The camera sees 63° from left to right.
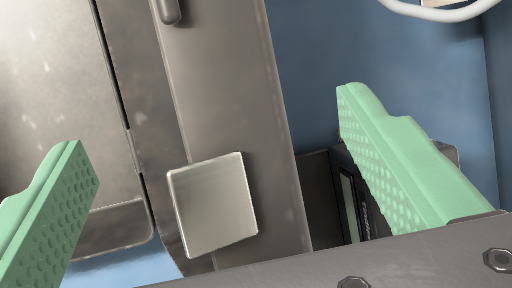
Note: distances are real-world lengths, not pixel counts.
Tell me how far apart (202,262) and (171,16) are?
21.0 centimetres

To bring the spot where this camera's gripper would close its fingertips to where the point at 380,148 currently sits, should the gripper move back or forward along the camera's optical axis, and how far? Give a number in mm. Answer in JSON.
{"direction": "back", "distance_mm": 43}

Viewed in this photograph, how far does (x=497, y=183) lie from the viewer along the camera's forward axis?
0.578 m

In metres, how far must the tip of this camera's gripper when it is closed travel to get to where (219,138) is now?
0.033

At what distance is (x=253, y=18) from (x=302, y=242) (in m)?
0.110

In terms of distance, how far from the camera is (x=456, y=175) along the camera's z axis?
9.4 centimetres

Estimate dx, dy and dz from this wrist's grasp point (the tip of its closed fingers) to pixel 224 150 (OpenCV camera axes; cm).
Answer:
(0.1, 0.6, 3.4)

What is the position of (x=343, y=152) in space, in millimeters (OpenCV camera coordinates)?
(100, 10, 480)

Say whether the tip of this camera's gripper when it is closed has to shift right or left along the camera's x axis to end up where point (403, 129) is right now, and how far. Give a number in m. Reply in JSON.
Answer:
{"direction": "right", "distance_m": 0.055}

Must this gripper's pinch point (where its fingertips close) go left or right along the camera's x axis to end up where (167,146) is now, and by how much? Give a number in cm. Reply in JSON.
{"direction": "left", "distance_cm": 6.5}

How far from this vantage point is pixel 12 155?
47.5cm

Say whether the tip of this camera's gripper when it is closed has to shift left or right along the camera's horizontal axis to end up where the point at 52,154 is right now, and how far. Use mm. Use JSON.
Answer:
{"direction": "left", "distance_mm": 52}

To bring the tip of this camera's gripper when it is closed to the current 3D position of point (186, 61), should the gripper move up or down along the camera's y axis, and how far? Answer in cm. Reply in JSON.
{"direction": "up", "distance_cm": 3.2}

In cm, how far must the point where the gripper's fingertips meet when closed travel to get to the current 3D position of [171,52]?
4.5

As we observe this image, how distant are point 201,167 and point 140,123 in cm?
21.0

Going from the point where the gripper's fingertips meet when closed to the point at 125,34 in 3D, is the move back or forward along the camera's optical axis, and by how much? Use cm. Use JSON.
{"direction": "forward", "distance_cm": 20.5}

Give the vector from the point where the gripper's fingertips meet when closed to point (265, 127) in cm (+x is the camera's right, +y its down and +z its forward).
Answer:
(2.0, -0.5, 4.2)

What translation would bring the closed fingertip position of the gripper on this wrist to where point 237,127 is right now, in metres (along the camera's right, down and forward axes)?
(0.007, -0.005, 0.036)

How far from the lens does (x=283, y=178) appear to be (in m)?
0.201

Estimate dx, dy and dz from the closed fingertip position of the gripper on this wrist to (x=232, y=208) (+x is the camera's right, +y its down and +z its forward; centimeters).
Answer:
(0.5, 3.1, 3.2)
